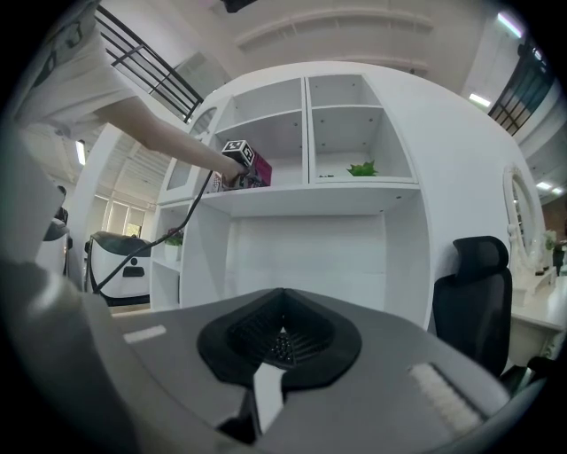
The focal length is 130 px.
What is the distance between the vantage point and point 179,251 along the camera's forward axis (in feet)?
1.64

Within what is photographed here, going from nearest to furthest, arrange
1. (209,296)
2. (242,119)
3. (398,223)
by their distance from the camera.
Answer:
(398,223)
(209,296)
(242,119)

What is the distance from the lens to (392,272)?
36.3 cm

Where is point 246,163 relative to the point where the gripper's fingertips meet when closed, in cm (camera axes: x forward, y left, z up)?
(29.3, 12.0, 24.9)

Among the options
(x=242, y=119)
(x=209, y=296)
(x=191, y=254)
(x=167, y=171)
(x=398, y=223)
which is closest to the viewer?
(x=398, y=223)

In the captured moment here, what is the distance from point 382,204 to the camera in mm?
358

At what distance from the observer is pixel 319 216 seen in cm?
53.9

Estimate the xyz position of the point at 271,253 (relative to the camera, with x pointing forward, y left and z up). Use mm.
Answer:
(572, 63, -127)

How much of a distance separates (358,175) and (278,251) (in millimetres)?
419

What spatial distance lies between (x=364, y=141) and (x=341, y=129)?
0.13 metres

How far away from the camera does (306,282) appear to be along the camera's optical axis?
0.51 m

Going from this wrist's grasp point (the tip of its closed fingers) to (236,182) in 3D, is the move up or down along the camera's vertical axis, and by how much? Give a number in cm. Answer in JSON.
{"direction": "up", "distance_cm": 19.0}

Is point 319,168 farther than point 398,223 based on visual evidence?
Yes

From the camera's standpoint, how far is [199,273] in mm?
428

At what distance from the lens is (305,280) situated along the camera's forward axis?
50.9cm

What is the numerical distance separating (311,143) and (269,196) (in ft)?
0.64

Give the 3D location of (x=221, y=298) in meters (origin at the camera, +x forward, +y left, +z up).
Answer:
(0.520, 0.288, -0.335)

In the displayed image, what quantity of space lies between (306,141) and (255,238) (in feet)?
1.48

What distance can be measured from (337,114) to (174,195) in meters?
0.70

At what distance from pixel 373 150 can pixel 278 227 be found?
530mm

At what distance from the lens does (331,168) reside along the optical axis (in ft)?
1.82

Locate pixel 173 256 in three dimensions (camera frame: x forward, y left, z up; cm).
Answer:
(47.9, 50.1, -14.5)

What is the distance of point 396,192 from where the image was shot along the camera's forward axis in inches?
10.88

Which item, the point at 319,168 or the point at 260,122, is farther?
the point at 319,168

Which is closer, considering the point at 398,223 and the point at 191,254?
the point at 398,223

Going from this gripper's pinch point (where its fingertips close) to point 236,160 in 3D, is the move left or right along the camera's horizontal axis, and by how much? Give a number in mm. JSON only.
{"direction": "left", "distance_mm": 150}

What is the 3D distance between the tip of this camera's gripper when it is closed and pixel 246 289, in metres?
0.56
